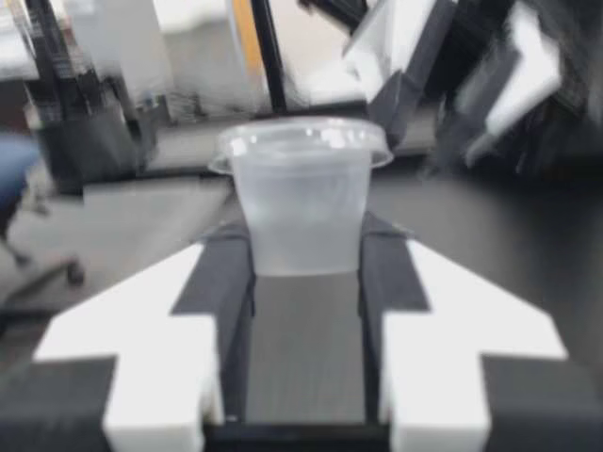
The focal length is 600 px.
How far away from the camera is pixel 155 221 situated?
627 mm

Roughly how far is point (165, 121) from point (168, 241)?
1.202 ft

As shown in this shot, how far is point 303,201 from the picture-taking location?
106 mm

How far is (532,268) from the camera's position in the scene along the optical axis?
16.60 inches

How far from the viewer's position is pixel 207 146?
0.81m

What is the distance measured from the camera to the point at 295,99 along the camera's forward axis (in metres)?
0.93

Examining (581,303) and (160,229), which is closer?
(581,303)

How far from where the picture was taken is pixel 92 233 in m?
0.63

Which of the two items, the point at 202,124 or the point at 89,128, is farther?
the point at 202,124

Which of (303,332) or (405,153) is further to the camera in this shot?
(405,153)

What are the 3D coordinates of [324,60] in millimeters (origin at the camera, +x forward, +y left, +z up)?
(975, -42, 283)

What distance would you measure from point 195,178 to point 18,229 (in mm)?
208

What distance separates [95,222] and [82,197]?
0.289ft

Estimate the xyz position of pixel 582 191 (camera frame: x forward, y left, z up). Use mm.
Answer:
(509, -241, 37)

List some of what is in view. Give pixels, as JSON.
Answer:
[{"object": "cup", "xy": [301, 194]}]

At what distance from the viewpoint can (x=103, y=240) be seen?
0.61 meters

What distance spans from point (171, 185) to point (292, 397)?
429 millimetres

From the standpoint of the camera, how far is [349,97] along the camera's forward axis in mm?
905
